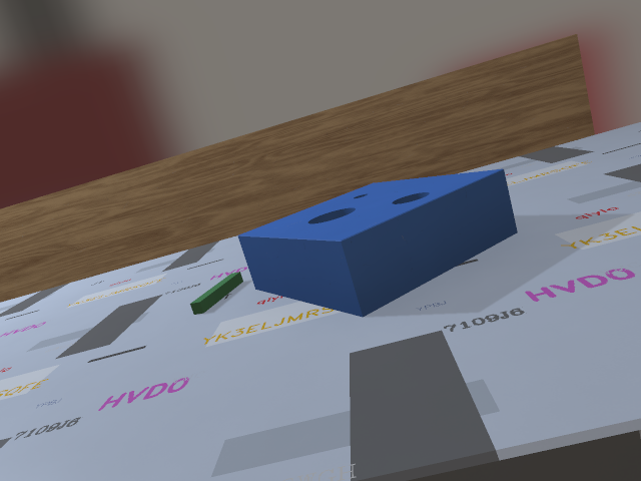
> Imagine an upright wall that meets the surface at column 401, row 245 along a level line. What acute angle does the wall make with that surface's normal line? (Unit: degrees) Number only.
90
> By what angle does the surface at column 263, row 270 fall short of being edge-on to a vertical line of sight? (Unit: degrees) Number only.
0
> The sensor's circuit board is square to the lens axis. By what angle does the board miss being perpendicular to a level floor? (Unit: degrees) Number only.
12
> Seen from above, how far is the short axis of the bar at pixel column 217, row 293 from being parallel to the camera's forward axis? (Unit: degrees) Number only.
70
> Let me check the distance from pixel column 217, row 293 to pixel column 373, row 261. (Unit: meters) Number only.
0.16
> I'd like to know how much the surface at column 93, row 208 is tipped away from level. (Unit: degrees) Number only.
90
